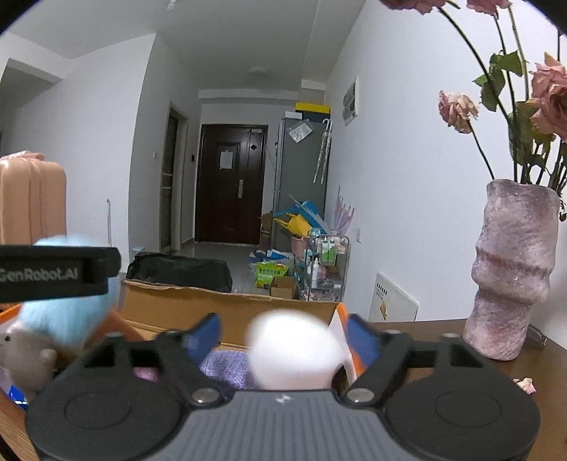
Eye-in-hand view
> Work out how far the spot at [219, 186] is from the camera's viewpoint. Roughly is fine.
15 ft
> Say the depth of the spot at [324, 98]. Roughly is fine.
10 ft
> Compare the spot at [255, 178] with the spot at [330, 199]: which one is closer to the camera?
the spot at [330, 199]
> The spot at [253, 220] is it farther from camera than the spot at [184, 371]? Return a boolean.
true
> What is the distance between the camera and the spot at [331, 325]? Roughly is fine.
1 ft
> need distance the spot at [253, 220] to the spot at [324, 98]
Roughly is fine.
8 ft
